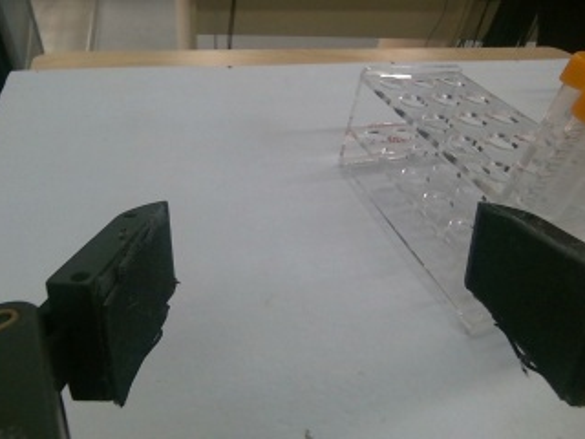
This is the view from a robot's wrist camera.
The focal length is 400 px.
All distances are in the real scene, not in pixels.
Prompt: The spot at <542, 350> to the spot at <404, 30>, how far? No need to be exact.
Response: 74 inches

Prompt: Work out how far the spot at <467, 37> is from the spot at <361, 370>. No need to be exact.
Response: 77 inches

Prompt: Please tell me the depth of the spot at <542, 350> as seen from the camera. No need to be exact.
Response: 3 inches

